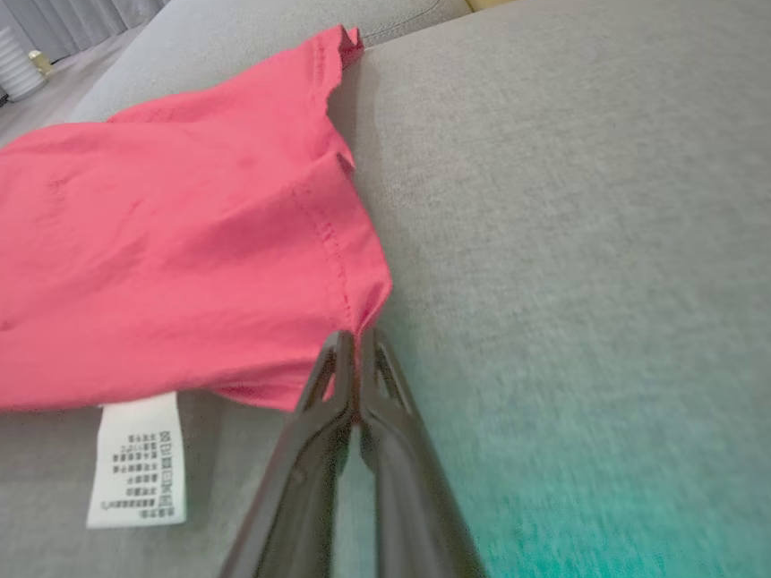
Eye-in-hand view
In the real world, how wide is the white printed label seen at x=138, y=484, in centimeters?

That'd be about 2.3 centimeters.

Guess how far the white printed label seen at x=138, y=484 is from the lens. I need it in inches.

That's 4.3 inches.

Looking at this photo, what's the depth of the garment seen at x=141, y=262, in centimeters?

Maybe 17.9 centimeters.

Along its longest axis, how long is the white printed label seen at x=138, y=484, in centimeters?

around 3.2 centimeters

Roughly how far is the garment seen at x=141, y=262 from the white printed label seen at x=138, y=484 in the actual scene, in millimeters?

roughly 99 millimeters

